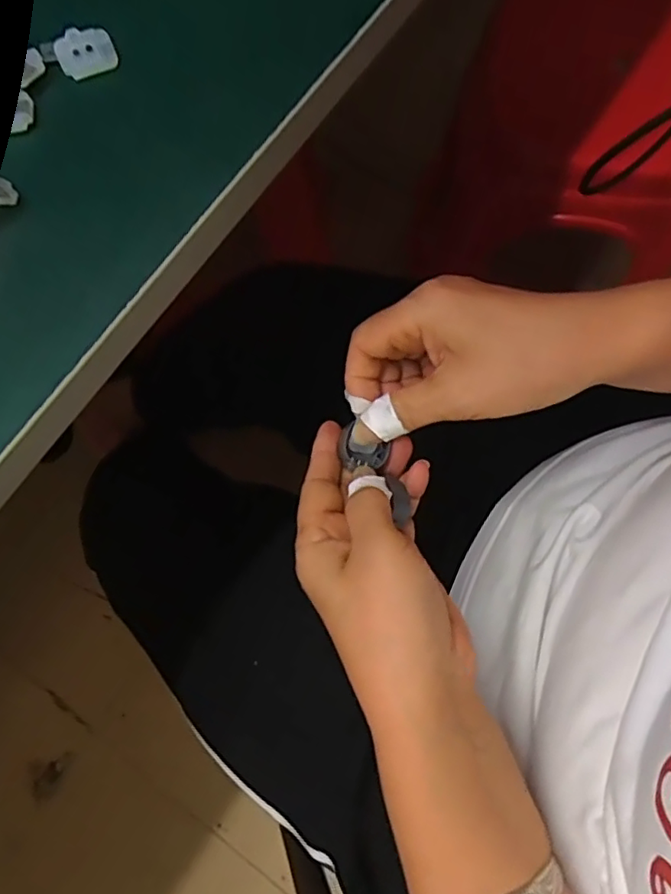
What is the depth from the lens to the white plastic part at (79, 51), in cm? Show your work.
Edges: (41, 54), (118, 54)
Real span across the view ≈ 3.0 cm
Span in pixels = 118 - 41 = 77 px
Focal length ≈ 590 px
Distance from the camera = focal length * real span / span in pixels = 590 * 3.0 / 77 = 23.0 cm
